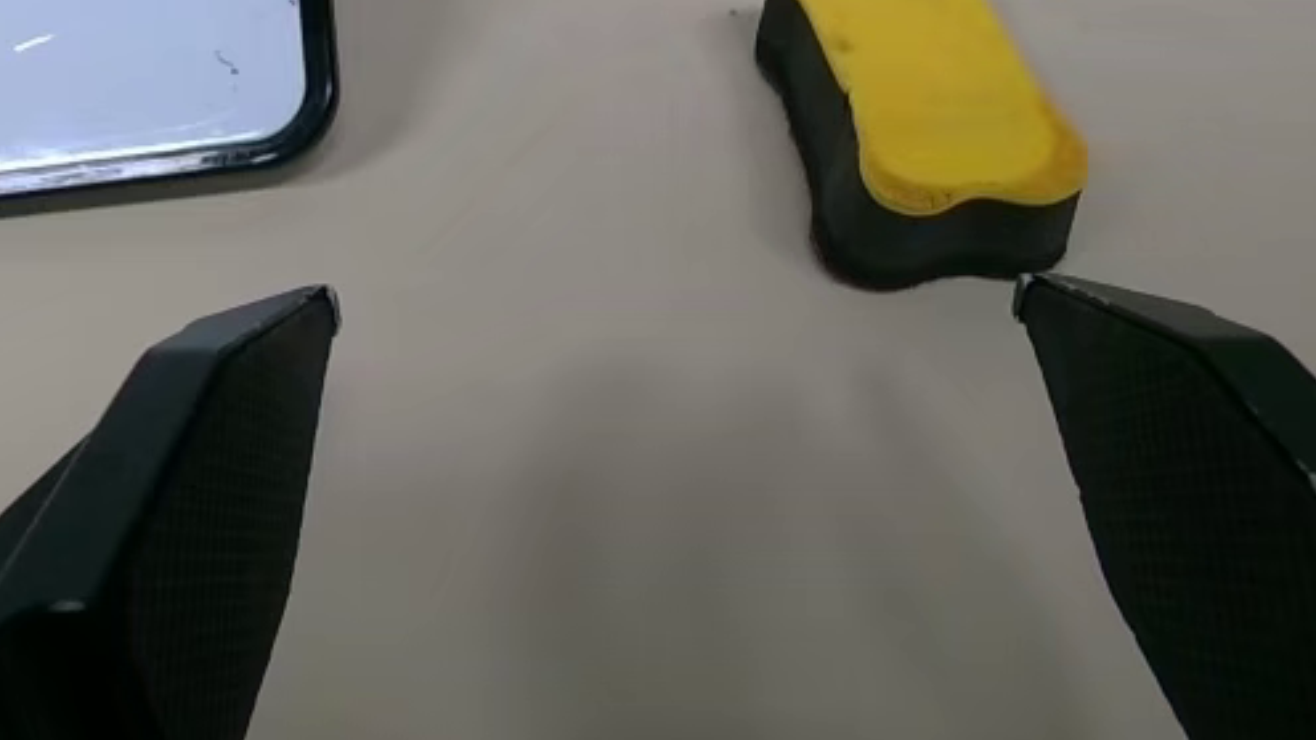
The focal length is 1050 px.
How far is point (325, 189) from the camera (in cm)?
18.1
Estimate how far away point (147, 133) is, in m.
0.171
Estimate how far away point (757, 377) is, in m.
0.151
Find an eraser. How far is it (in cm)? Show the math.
Position in the image: (916, 107)
Edges: (797, 147), (1032, 72)
Apparent span = √((1032 − 797)² + (147 − 72)²) = 247 px
True span ≈ 3.8 cm
Depth = focal length × true span ÷ apparent span = 1050 × 3.8 ÷ 247 = 16.2 cm
